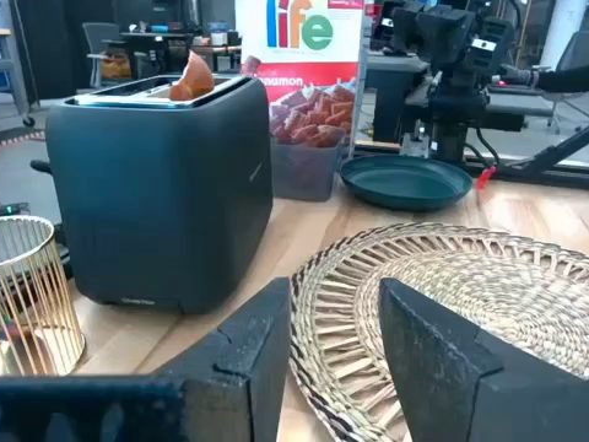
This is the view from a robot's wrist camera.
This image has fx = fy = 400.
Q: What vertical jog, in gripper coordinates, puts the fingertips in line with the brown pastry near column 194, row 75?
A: up by 0.060 m
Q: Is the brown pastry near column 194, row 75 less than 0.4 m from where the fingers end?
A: yes
